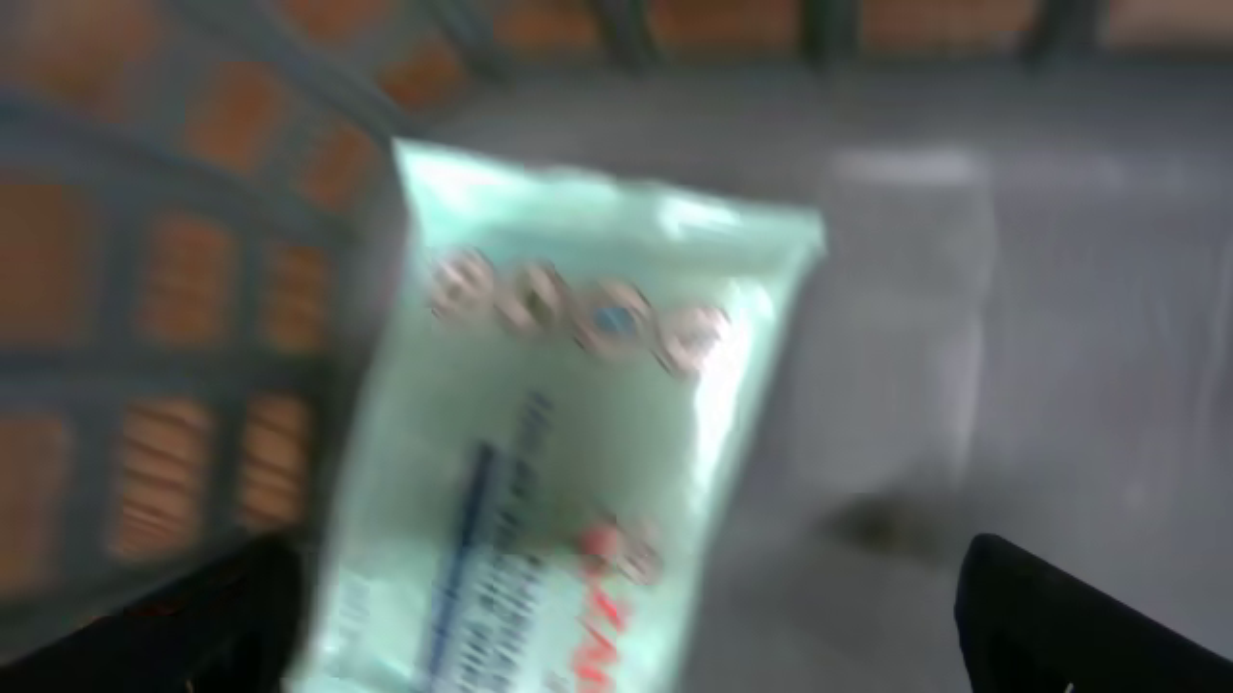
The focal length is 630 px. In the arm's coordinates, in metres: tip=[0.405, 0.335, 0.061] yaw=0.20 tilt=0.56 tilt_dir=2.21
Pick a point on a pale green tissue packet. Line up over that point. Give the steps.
Pale green tissue packet: at (575, 362)
Where the gripper would land: (639, 542)
Error right in the picture: about -0.012 m
Error up in the picture: about 0.032 m
Picture right, in the arm's axes = (cos(yaw), sin(yaw)) = (cos(0.20), sin(0.20)) = (0.980, 0.199)
Picture up, in the arm's axes = (-sin(yaw), cos(yaw)) = (-0.199, 0.980)
Move = error right * picture right + error up * picture up = -0.012 * (0.980, 0.199) + 0.032 * (-0.199, 0.980) = (-0.018, 0.029) m
Goal = tip + move = (0.405, 0.335) + (-0.018, 0.029) = (0.387, 0.364) m
Distance to move = sqrt((-0.018)^2 + 0.029^2) = 0.034 m
Already lined up (within 0.02 m)? 0.034 >= 0.02, so no
